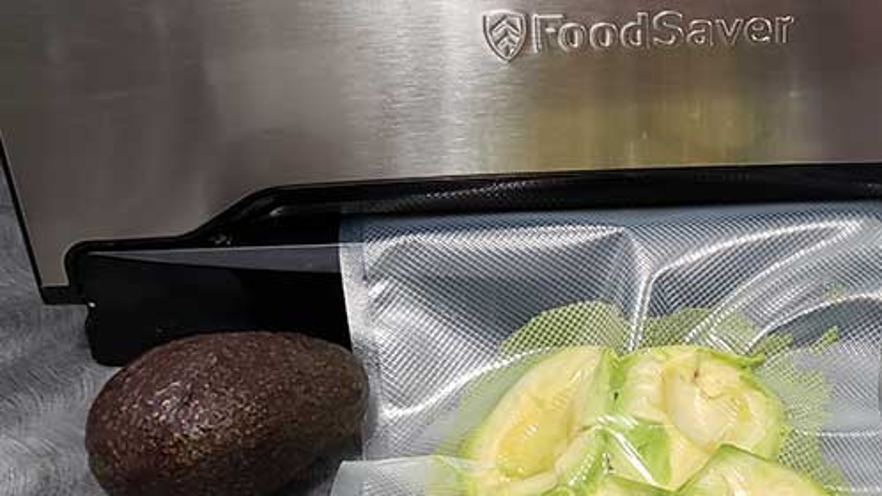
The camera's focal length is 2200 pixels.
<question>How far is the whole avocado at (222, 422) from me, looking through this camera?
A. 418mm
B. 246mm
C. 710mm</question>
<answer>C</answer>
